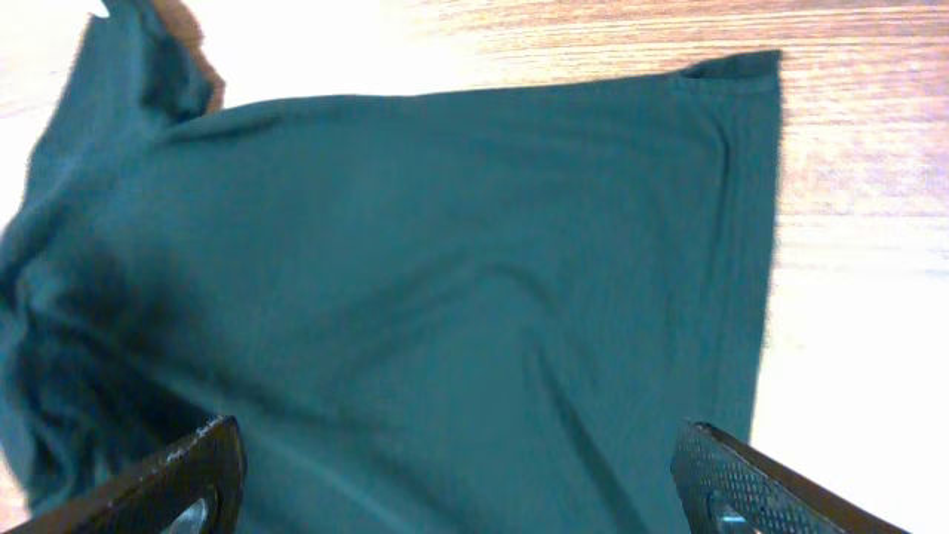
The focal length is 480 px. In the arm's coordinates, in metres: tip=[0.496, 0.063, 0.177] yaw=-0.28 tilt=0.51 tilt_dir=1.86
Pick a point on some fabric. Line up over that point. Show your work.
Fabric: at (433, 279)
Where the gripper would land: (564, 325)
Gap right in the picture: about -0.079 m
Gap up in the picture: about 0.024 m
Picture right, in the arm's axes = (cos(yaw), sin(yaw)) = (cos(-0.28), sin(-0.28)) = (0.961, -0.276)
Picture up, in the arm's axes = (-sin(yaw), cos(yaw)) = (0.276, 0.961)
Move = gap right * picture right + gap up * picture up = -0.079 * (0.961, -0.276) + 0.024 * (0.276, 0.961) = (-0.069, 0.045) m
New position = tip + move = (0.496, 0.063) + (-0.069, 0.045) = (0.427, 0.108) m
Distance to move = sqrt((-0.069)^2 + 0.045^2) = 0.082 m
Already lined up (within 0.02 m)? 0.082 >= 0.02, so no
